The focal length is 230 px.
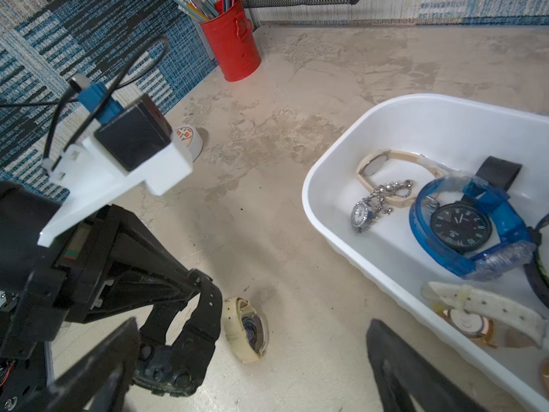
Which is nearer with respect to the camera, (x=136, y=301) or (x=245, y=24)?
(x=136, y=301)

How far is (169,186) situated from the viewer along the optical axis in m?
0.13

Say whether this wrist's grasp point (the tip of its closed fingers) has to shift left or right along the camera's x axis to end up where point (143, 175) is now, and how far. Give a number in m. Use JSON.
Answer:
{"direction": "left", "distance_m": 0.065}

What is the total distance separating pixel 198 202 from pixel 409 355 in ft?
1.05

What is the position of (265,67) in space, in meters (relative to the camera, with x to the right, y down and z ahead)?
(-0.022, -0.279, 0.496)

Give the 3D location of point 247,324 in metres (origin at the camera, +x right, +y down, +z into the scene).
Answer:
(-0.027, 0.107, 0.224)

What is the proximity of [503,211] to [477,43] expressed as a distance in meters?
0.27

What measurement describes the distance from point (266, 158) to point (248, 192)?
0.198 feet

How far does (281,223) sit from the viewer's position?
0.29m

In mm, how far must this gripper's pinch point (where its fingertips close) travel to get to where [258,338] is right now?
144

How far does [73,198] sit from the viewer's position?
0.12 m

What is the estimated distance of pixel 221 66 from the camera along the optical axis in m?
0.50

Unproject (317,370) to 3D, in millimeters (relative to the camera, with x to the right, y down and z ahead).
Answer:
(35, 131, 204)

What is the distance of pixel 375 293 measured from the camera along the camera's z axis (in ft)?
0.73

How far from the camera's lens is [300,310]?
0.23 metres

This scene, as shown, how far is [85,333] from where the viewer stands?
0.29 meters

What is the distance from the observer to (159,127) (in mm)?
114

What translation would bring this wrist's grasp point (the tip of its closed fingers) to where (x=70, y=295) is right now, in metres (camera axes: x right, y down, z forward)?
(-0.102, -0.004, 0.020)

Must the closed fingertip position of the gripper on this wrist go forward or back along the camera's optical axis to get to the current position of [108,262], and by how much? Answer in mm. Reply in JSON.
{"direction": "forward", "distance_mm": 36}

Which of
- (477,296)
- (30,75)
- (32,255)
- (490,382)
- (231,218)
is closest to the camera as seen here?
(32,255)

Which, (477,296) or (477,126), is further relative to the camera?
(477,126)

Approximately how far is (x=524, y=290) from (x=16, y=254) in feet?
1.13

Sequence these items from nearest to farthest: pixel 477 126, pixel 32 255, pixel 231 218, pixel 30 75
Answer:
pixel 32 255 → pixel 477 126 → pixel 231 218 → pixel 30 75

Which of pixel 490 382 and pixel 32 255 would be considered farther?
pixel 490 382

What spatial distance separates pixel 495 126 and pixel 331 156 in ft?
0.43

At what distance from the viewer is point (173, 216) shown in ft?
1.16

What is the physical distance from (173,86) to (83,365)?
68.0 centimetres
